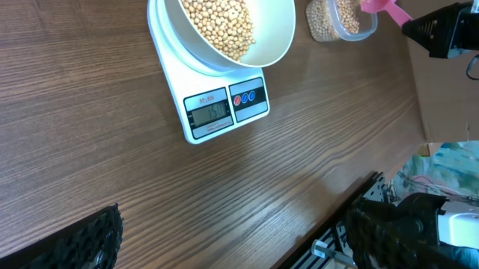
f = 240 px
Operator: Need to know: does aligning with the display require a leftward move of the jaws? Reply YES or NO.
Robot: YES
Operator: How much should the claw move across and up or down to aim at the white bowl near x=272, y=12?
Robot: Move 4.3 cm right and 7.8 cm up.
Operator: what's the side-to-side gap from the fingers to the scale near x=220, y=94
Robot: Roughly 2.7 cm left for the scale.
Operator: What's the approach-axis offset to the scale from the fingertips?
Robot: Roughly 25.1 cm ahead of the tips.
Operator: Approach-axis distance from fingertips to the white bowl, please.
Robot: About 29.6 cm.
